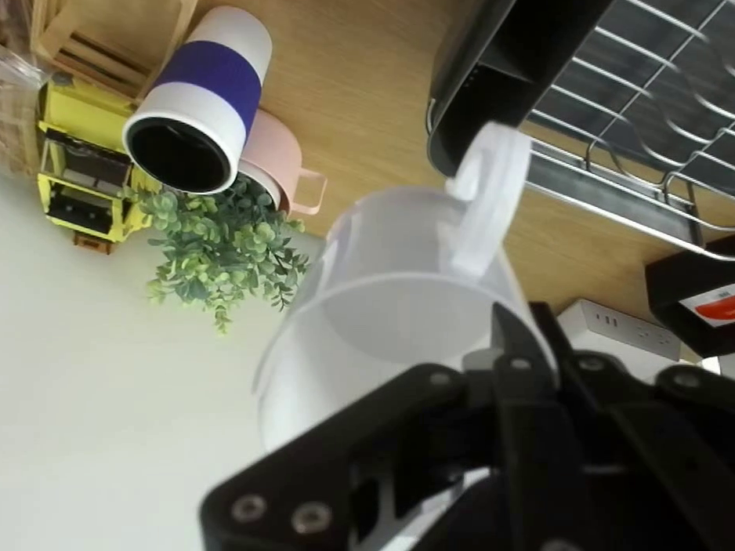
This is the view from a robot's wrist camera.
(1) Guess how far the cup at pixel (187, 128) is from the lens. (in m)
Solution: About 0.466m.
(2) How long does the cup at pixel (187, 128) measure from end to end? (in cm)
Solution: Best guess, 17.1cm.
